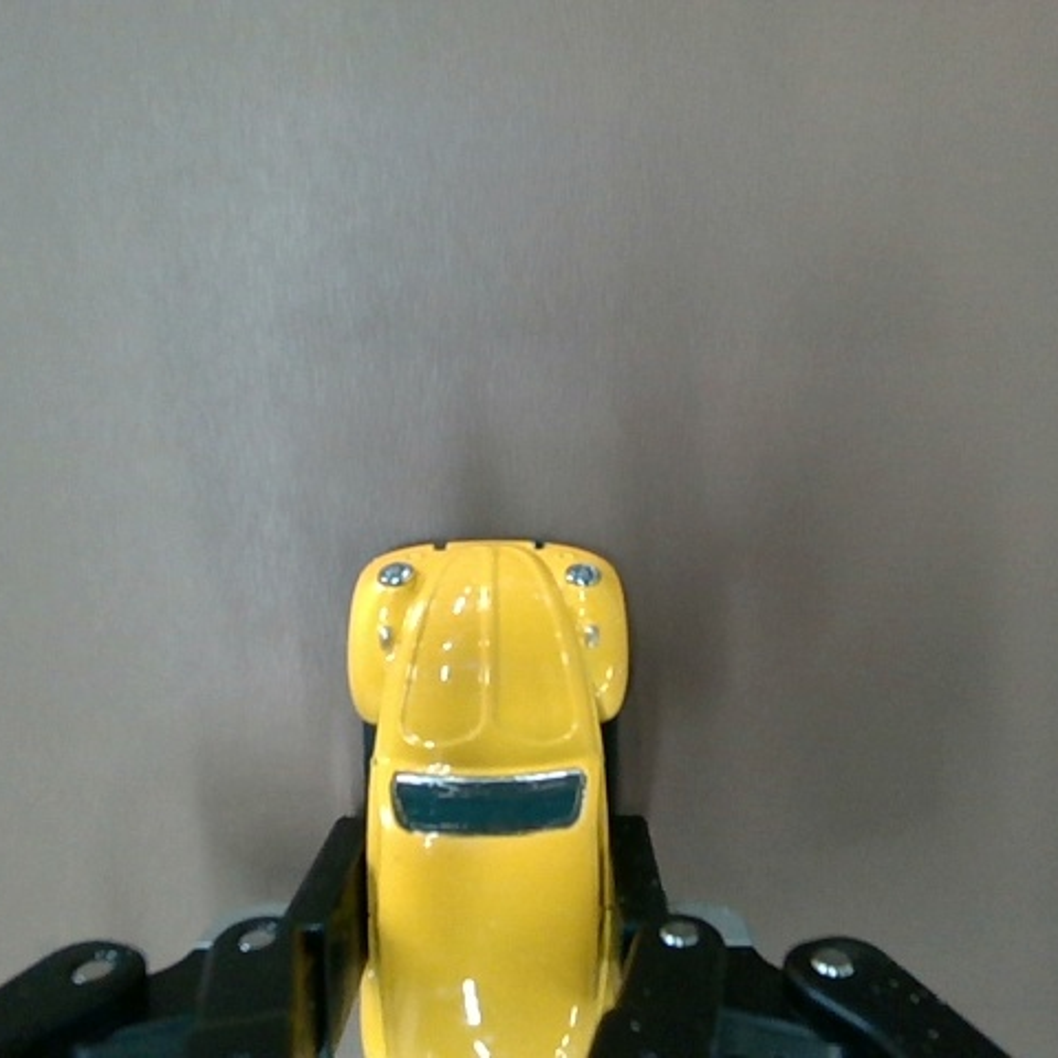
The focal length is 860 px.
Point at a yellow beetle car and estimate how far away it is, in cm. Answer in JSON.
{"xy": [488, 644], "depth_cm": 13.1}
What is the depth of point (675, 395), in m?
0.155
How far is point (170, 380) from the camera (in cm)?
15.1
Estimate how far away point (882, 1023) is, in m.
0.096
